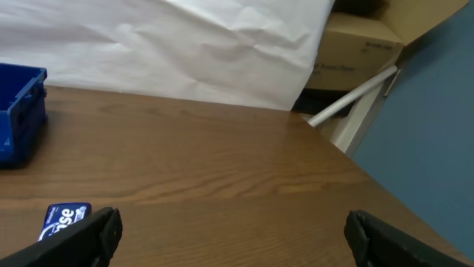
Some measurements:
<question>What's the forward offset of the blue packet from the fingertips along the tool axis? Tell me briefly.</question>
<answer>4.0 in.</answer>
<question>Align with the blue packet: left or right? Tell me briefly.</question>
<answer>Left, as far as I can tell.</answer>
